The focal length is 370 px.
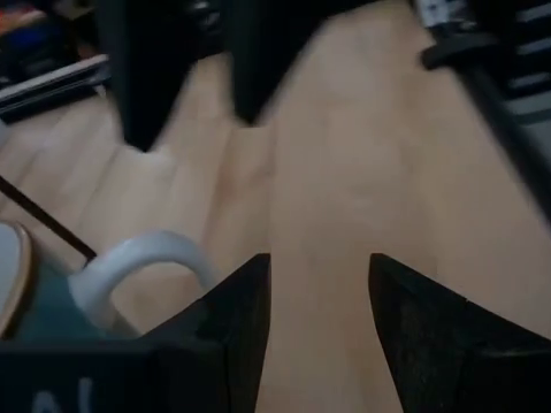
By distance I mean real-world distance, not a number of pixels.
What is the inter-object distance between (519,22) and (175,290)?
490 millimetres

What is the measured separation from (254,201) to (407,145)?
0.119 metres

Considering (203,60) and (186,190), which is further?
(203,60)

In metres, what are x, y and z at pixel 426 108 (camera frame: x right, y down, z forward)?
(0.119, -0.077, 0.288)

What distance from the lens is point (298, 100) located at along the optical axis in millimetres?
358

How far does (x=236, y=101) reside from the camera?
0.354 feet

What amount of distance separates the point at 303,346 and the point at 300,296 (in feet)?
0.098

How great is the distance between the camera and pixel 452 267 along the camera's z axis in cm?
19.0

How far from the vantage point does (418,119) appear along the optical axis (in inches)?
11.11

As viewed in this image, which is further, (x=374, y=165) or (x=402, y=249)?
(x=374, y=165)

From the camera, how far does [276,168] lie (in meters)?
0.296

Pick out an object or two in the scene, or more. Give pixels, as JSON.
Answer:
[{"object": "handle", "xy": [138, 251]}]

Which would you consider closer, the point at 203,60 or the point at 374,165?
the point at 374,165

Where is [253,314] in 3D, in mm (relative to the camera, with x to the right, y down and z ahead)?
(-4, 22, 77)

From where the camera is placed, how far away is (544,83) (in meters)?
0.488

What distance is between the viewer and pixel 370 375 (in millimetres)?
168

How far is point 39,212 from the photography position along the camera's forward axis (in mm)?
241

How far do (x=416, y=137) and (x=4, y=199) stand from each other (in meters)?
0.424
